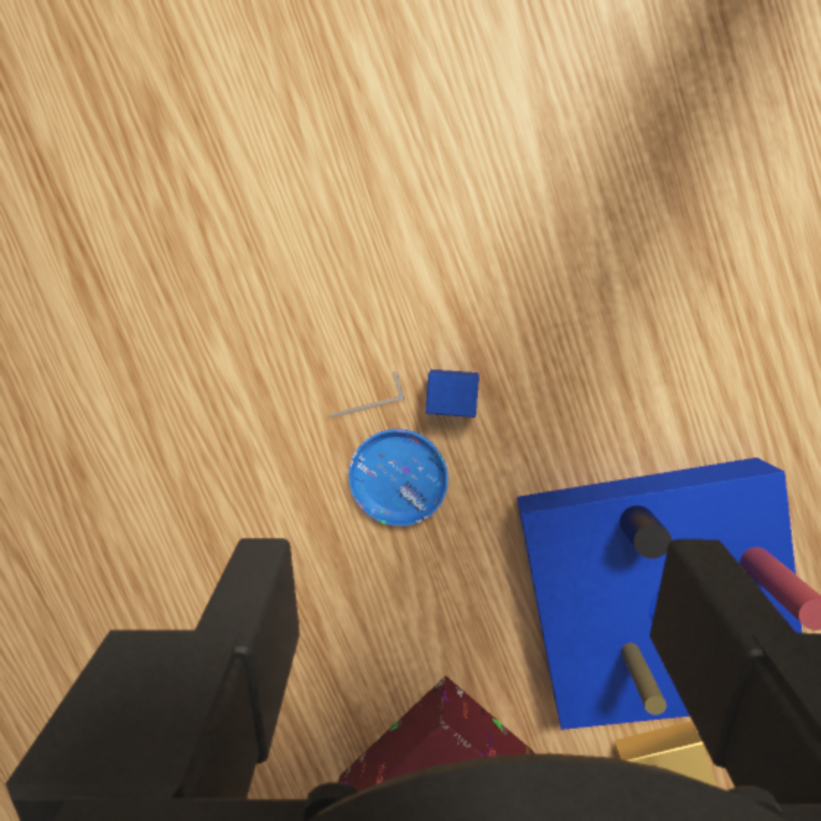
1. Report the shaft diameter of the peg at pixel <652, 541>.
2.0 centimeters.
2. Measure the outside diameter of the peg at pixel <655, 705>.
1.1 centimeters.
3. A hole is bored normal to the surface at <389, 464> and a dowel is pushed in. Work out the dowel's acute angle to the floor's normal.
0 deg.
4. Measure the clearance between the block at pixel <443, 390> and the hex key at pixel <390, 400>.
1.6 centimeters.
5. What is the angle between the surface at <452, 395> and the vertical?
90 deg.
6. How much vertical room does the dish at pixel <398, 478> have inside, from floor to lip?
0.8 centimeters.
